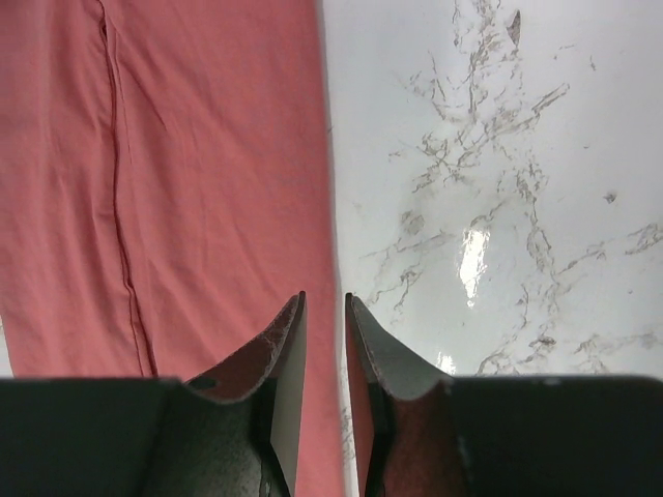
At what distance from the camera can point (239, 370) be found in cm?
8.2

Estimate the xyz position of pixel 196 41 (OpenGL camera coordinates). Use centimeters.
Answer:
(-7.4, 11.5, -22.3)

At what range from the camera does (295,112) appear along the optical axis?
8.68 inches

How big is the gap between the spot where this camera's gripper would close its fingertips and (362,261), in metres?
0.09

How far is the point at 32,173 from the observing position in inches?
10.44

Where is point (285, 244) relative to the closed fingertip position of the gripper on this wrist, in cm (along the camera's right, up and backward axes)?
(-2.4, 2.3, -8.8)

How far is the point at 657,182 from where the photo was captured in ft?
0.63

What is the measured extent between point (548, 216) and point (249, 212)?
0.531 ft

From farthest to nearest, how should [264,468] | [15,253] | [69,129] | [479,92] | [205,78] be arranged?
[15,253]
[69,129]
[205,78]
[479,92]
[264,468]

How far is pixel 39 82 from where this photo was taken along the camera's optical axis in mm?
249

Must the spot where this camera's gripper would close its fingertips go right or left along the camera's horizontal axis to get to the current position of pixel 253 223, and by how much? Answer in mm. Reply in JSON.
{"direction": "left", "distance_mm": 43}

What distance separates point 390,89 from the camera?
0.691 ft

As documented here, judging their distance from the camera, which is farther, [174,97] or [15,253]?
[15,253]

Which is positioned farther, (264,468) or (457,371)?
(457,371)

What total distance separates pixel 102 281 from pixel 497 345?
0.25 m

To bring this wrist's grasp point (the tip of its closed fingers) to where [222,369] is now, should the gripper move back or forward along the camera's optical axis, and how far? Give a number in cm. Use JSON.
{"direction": "back", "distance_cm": 6.5}

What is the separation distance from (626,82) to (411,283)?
0.459 feet

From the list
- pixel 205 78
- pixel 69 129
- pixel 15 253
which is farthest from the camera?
pixel 15 253

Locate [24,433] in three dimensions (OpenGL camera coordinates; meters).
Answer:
(-0.024, -0.014, -0.031)

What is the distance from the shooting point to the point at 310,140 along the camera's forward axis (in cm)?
22.3

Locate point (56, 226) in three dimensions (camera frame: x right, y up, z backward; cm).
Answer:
(-18.5, 1.6, -27.1)

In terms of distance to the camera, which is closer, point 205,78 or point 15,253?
point 205,78

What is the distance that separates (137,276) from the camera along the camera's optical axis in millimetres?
264

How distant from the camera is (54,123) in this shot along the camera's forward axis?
0.25 metres

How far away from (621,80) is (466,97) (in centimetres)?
6.9

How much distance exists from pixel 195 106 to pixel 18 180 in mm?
143

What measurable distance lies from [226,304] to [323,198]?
0.09m
